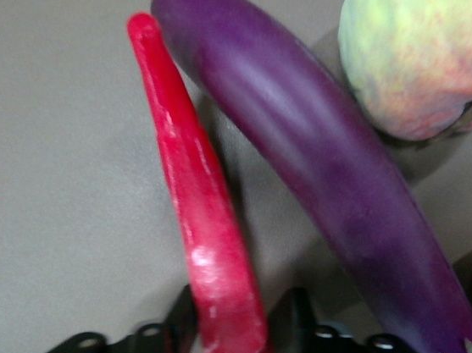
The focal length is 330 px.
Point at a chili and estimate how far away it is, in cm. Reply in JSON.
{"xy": [200, 218], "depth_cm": 13.2}
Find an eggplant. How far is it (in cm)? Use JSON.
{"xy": [330, 184], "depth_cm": 11.4}
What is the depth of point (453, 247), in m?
0.153
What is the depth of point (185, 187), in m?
0.128
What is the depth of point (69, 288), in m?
0.157
